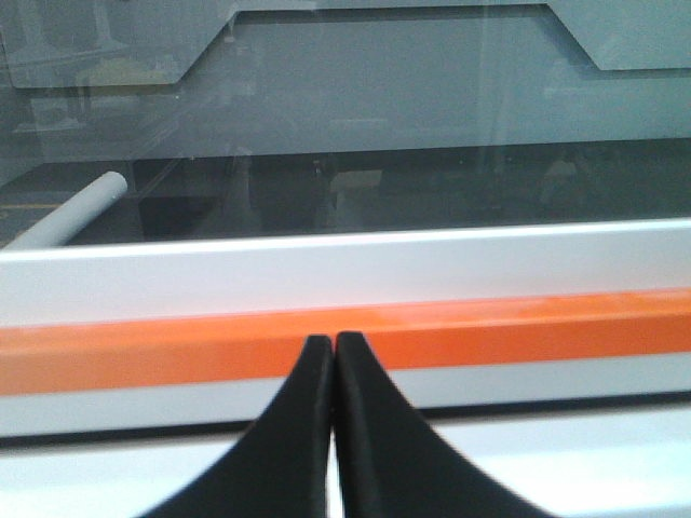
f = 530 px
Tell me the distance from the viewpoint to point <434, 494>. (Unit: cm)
About 6.1 centimetres.
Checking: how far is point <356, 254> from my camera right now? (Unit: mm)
About 249 millimetres.
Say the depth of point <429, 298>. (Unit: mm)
About 262 millimetres.
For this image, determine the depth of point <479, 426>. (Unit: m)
About 0.279 metres.
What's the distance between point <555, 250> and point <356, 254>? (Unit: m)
About 0.096 metres.
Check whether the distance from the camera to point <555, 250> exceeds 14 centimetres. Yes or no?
Yes.
